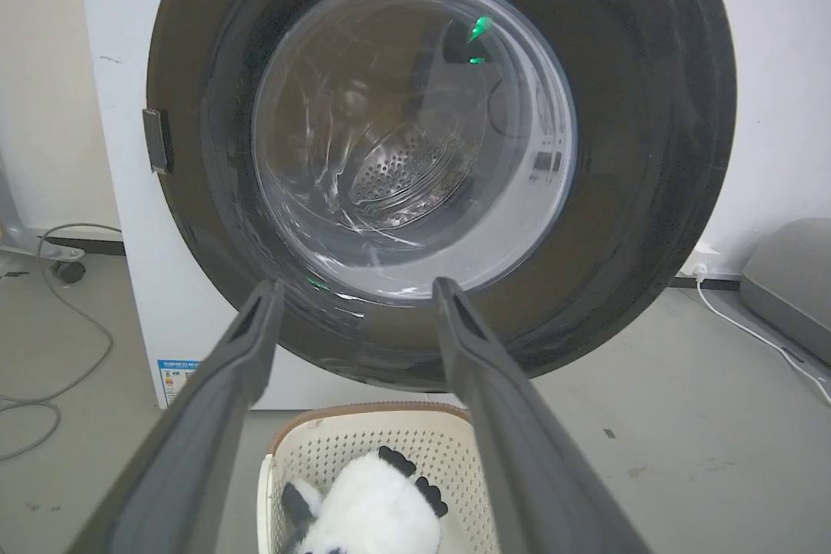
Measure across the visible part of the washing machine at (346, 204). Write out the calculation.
Physical size ~ 57.5 cm
Endpoints: (117, 204), (714, 204)
Size in pixels = 714 - 117 = 597 px
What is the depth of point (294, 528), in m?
0.474
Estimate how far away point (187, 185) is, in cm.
39.6
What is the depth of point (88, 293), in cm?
88.9
